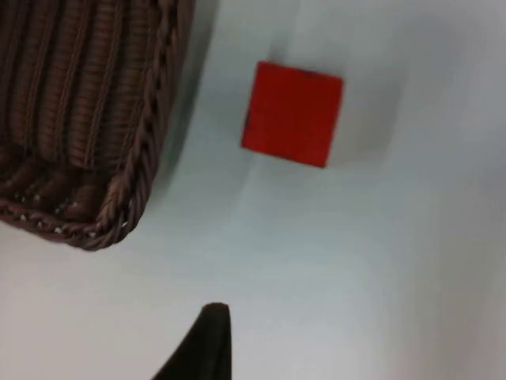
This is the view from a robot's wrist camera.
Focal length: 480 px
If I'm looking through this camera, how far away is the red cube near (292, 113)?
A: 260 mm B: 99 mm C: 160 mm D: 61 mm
A
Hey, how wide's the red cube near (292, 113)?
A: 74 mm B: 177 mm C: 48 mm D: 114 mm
C
